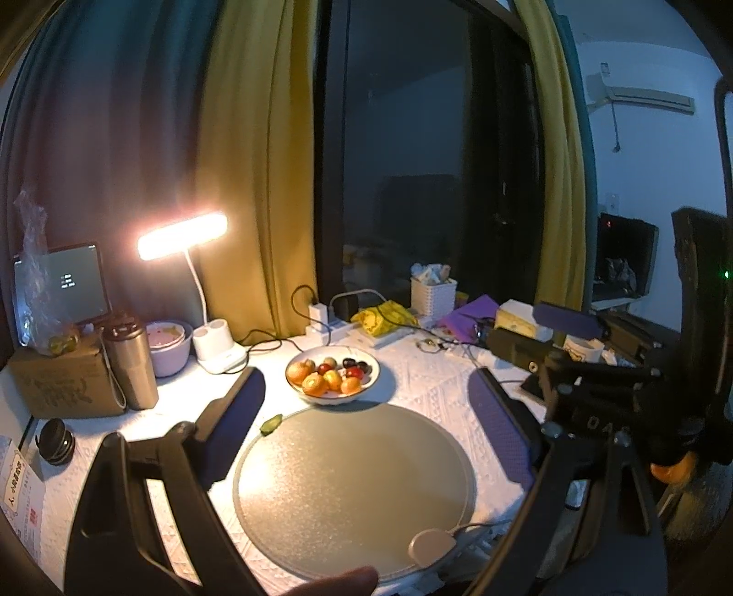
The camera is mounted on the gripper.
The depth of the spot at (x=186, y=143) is 424 millimeters.
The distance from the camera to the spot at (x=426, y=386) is 497 millimeters.
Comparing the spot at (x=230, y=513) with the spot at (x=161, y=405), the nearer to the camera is the spot at (x=230, y=513).
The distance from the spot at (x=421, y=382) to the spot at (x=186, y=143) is 675 millimeters.
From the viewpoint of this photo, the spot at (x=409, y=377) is 530 millimeters away.
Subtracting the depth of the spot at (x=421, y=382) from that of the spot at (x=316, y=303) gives 171 millimeters.
